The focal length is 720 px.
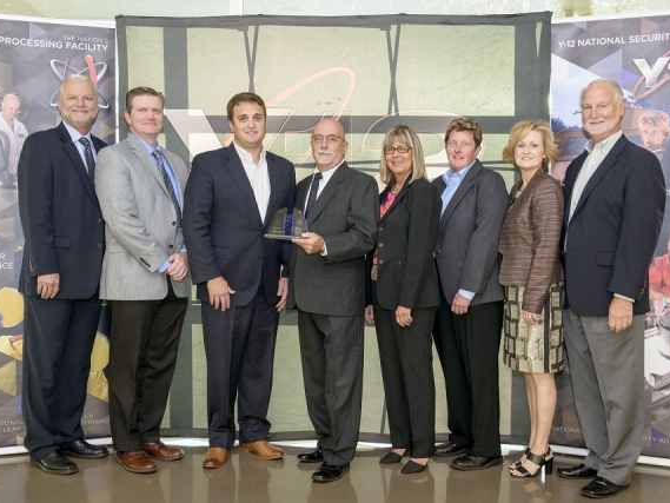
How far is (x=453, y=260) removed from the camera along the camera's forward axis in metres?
4.11

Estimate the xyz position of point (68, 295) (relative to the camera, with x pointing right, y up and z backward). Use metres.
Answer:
(-1.50, -0.25, -4.06)

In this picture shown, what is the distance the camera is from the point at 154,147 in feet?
13.9

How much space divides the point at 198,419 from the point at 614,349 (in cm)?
266

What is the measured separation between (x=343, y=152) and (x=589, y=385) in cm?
188

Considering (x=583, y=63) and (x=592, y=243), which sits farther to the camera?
(x=583, y=63)

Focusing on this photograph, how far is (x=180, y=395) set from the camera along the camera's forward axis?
4.83 m

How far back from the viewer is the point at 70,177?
409 cm

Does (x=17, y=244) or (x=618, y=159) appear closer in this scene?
(x=618, y=159)

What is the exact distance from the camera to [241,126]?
13.6 feet

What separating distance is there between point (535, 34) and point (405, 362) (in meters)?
2.27

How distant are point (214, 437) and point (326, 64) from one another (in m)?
2.48

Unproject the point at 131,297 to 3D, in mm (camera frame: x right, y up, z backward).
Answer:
(-1134, -256, -4018)

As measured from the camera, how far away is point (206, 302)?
4169 millimetres

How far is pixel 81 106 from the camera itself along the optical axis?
417 cm

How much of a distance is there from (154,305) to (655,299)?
3.00 m

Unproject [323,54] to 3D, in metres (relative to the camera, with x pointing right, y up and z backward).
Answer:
(-0.08, 1.30, -4.80)

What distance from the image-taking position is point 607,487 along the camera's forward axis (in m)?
3.85

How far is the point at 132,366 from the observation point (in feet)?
13.5

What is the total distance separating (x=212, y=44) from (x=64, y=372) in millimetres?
2287

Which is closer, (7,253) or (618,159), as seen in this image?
(618,159)
